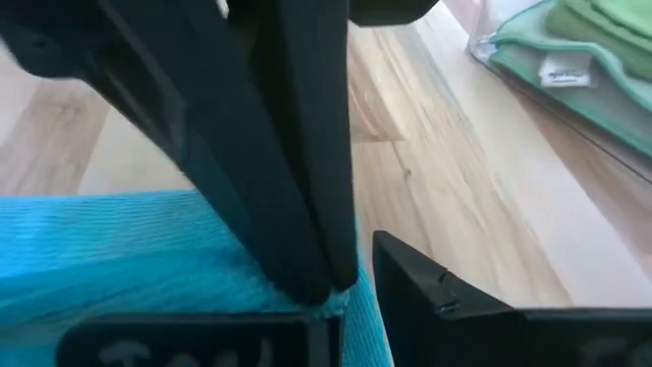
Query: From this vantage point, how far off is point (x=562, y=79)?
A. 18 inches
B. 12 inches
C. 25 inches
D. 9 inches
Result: D
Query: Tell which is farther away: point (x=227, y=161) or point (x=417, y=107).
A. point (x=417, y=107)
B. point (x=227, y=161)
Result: A
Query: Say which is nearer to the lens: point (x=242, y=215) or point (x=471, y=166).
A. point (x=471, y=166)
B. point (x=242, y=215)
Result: B
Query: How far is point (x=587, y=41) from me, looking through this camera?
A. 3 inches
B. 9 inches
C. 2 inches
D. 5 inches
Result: B
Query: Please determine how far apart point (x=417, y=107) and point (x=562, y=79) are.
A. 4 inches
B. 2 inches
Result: A
